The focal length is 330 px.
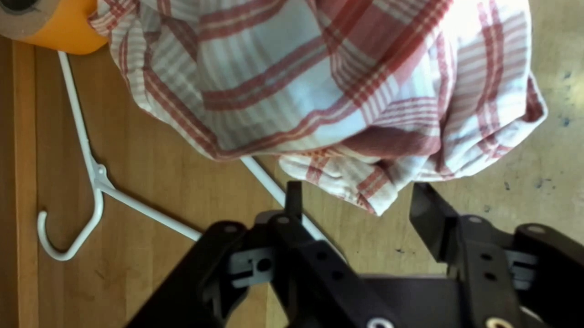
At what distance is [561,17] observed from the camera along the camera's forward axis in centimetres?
16.9

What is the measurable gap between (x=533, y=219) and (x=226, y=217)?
19.7cm

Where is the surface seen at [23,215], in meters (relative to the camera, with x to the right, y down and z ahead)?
(-0.275, 0.051, 0.341)

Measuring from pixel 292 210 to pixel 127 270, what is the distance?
240 millimetres

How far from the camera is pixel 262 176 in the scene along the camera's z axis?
0.780 feet

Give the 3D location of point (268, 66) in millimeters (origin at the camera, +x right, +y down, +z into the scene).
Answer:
(-10, -38, 130)

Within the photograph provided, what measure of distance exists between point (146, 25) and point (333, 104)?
0.443 feet

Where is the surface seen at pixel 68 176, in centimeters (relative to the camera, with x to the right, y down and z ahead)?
(-21.9, 1.1, 32.5)

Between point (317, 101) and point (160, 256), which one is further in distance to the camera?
point (160, 256)

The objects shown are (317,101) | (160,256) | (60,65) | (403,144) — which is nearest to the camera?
(317,101)

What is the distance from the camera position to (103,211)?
0.308 metres

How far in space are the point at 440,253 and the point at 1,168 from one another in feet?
1.331

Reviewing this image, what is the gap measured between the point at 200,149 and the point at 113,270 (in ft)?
0.710

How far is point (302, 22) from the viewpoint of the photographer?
0.422ft

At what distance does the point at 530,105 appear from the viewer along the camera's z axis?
164 millimetres

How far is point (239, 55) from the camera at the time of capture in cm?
12.9

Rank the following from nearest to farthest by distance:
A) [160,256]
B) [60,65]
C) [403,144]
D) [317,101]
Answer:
[317,101] < [403,144] < [160,256] < [60,65]

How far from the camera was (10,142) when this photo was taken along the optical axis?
33.0 centimetres

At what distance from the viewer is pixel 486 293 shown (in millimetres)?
79

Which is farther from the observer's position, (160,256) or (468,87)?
(160,256)

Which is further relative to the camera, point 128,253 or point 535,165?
point 128,253

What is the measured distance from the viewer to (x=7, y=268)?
1.145 ft

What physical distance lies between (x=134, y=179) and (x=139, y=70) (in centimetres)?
10.0
